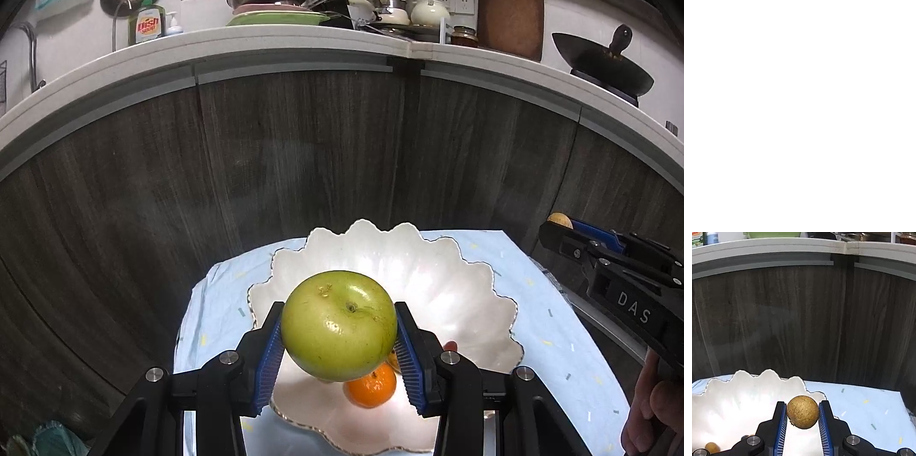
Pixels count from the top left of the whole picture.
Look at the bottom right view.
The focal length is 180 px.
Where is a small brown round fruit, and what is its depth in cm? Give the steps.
Location: (803, 412)
Opposite edges: (802, 395), (802, 429)
Size in pixels = 429 - 395 = 34 px
Real size: about 2.2 cm
Distance = focal length * real size / size in pixels = 180 * 2.2 / 34 = 11.6 cm
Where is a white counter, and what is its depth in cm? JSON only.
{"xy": [770, 246], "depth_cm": 36.4}
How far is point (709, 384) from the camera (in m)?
0.319
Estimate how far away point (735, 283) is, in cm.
39.3
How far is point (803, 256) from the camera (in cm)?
42.9
